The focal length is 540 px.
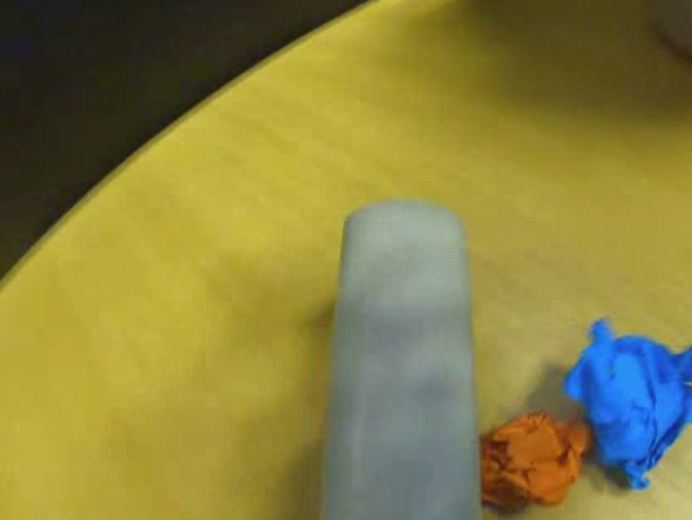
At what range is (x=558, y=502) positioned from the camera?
123mm

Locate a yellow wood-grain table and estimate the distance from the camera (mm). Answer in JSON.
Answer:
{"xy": [193, 291], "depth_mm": 229}

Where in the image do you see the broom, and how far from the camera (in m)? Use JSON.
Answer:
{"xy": [400, 407], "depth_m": 0.112}

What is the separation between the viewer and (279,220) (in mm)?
238

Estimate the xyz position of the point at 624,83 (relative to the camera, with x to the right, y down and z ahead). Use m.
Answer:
(0.137, -0.109, 0.233)

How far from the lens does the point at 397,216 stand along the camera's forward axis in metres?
0.146

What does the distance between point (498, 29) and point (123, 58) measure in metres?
0.216

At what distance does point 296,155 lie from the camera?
0.861ft

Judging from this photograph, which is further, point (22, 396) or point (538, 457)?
point (22, 396)

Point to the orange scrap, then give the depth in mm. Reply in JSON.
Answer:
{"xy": [533, 461], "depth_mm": 129}

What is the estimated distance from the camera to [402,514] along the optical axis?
96mm

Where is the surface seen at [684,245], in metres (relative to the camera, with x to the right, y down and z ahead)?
(0.125, -0.012, 0.171)

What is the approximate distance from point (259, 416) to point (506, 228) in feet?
0.402

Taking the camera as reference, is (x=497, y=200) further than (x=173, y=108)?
No

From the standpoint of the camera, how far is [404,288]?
0.429 ft

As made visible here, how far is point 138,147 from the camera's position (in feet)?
1.016

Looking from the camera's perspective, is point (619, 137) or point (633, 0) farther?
point (633, 0)

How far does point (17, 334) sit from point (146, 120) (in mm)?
159

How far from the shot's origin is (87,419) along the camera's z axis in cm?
20.7

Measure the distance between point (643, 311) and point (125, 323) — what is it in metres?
0.218
